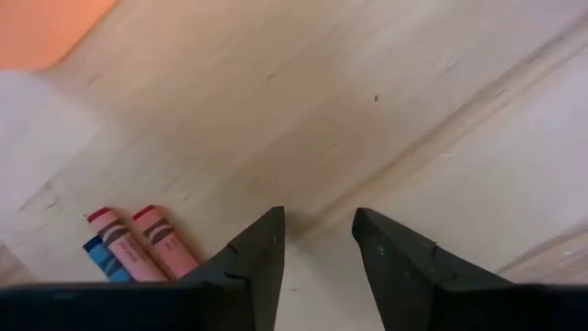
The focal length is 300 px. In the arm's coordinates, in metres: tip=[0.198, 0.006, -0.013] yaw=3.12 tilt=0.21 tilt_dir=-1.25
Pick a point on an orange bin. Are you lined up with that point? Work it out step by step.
Orange bin: pixel (46, 27)
Where the gripper would land: (324, 220)
Error right in the image: about -0.101 m
Error up in the image: about 0.070 m
Image right, in the arm's axes = (cos(yaw), sin(yaw)) = (cos(3.12), sin(3.12)) = (-1.000, 0.022)
Image up, in the arm's axes = (-sin(yaw), cos(yaw)) = (-0.022, -1.000)
Move = error right * image right + error up * image up = -0.101 * (-1.000, 0.022) + 0.070 * (-0.022, -1.000) = (0.099, -0.072) m
Goal = tip + move = (0.198, 0.006) + (0.099, -0.072) = (0.297, -0.066) m
Distance to move = sqrt(0.099^2 + (-0.072)^2) = 0.122 m
Lined up (within 0.02 m)? 0.122 >= 0.02, so no
